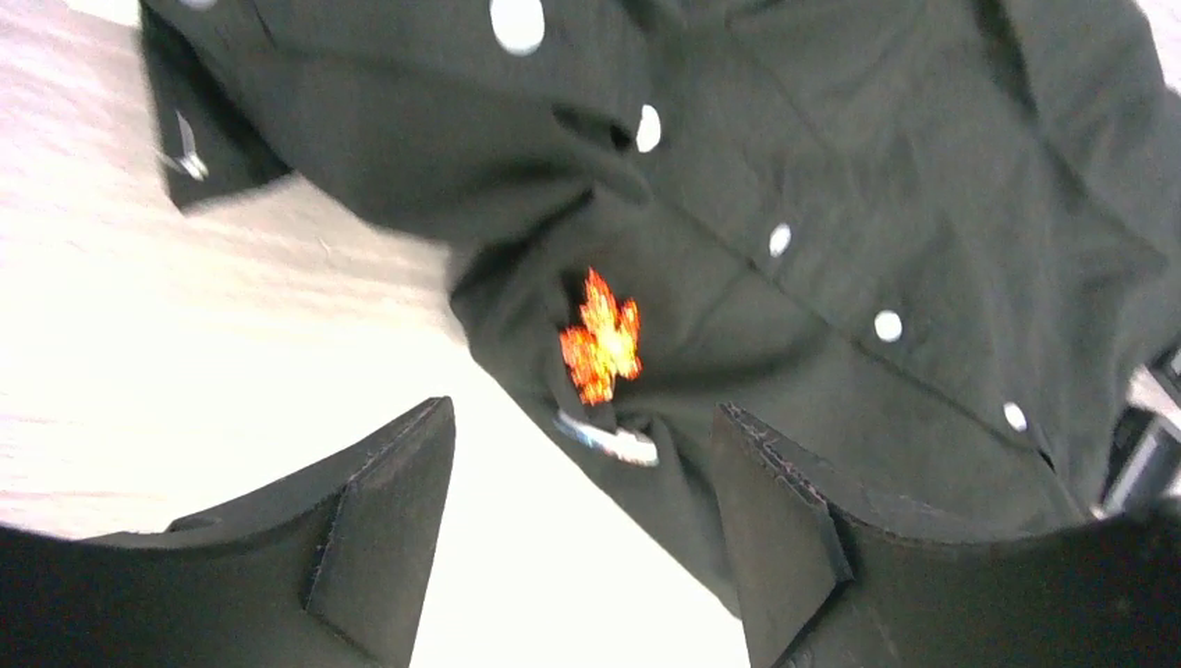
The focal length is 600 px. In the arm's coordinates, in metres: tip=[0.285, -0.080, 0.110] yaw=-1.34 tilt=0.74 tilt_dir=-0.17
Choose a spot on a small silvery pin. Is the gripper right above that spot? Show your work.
Small silvery pin: at (607, 440)
Spot straight below the gripper: (517, 353)
Gap right in the image ≈ 0.030 m
Gap up in the image ≈ -0.032 m
Image right, in the arm's axes = (cos(yaw), sin(yaw)) = (cos(-1.34), sin(-1.34)) = (0.229, -0.973)
Image up, in the arm's axes = (-sin(yaw), cos(yaw)) = (0.973, 0.229)
Move = gap right × image right + gap up × image up = 0.030 × (0.229, -0.973) + (-0.032) × (0.973, 0.229) = (-0.024, -0.037) m
Goal = tip + move = (0.285, -0.080) + (-0.024, -0.037) = (0.261, -0.117) m
Distance to move = √((-0.024)² + (-0.037)²) = 0.044 m
Lined up (within 0.02 m)? 0.044 ≥ 0.02, so no
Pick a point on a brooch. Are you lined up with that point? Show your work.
Brooch: at (602, 338)
Spot straight below the gripper: (517, 353)
Gap right in the image ≈ 0.031 m
Gap up in the image ≈ 0.003 m
Image right, in the arm's axes = (cos(yaw), sin(yaw)) = (cos(-1.34), sin(-1.34)) = (0.229, -0.973)
Image up, in the arm's axes = (-sin(yaw), cos(yaw)) = (0.973, 0.229)
Move = gap right × image right + gap up × image up = 0.031 × (0.229, -0.973) + 0.003 × (0.973, 0.229) = (0.010, -0.029) m
Goal = tip + move = (0.285, -0.080) + (0.010, -0.029) = (0.295, -0.109) m
Distance to move = √(0.010² + (-0.029)²) = 0.031 m
Lined up (within 0.02 m)? 0.031 ≥ 0.02, so no
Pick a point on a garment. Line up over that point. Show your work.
Garment: at (864, 181)
Spot straight below the gripper: (517, 353)
Gap right in the image ≈ 0.163 m
Gap up in the image ≈ 0.062 m
Image right, in the arm's axes = (cos(yaw), sin(yaw)) = (cos(-1.34), sin(-1.34)) = (0.229, -0.973)
Image up, in the arm's axes = (-sin(yaw), cos(yaw)) = (0.973, 0.229)
Move = gap right × image right + gap up × image up = 0.163 × (0.229, -0.973) + 0.062 × (0.973, 0.229) = (0.098, -0.144) m
Goal = tip + move = (0.285, -0.080) + (0.098, -0.144) = (0.383, -0.224) m
Distance to move = √(0.098² + (-0.144)²) = 0.174 m
Already lined up (within 0.02 m)? 0.174 ≥ 0.02, so no
